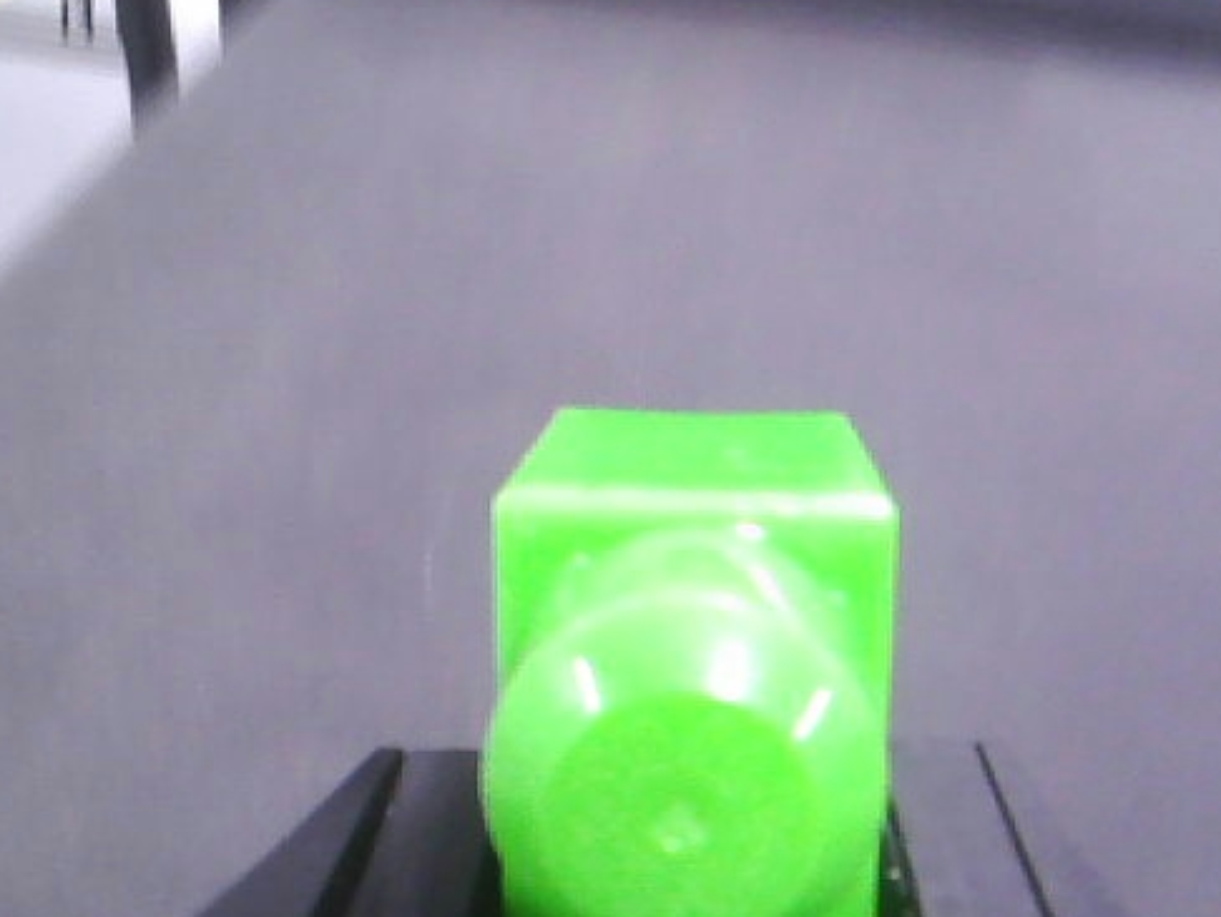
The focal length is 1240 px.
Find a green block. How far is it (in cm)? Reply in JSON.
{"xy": [699, 561], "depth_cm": 9.7}
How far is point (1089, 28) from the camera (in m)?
0.884
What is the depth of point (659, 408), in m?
0.514
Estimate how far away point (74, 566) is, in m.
0.416
